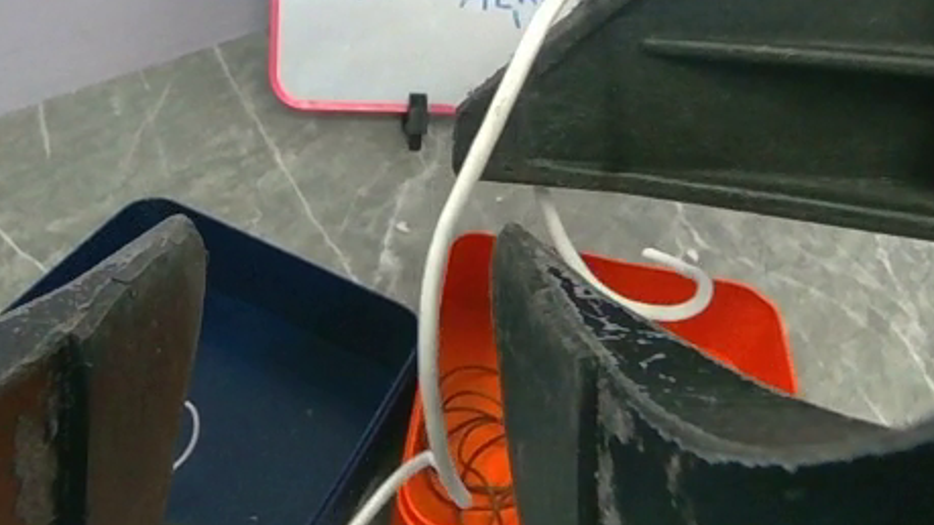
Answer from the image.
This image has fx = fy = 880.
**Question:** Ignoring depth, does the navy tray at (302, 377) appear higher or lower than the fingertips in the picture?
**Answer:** Lower

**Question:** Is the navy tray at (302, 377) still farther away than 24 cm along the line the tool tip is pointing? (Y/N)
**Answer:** N

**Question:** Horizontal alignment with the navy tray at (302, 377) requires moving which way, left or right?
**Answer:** Left

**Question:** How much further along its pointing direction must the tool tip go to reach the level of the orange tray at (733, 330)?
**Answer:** Approx. 15.1 cm

